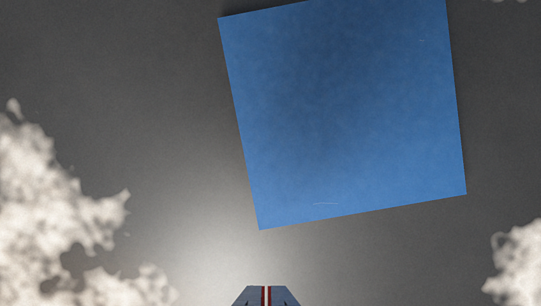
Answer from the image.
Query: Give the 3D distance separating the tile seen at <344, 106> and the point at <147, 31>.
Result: 8.5 cm
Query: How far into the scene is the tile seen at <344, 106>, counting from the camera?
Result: 15.5 cm
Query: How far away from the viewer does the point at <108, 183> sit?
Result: 16.8 cm
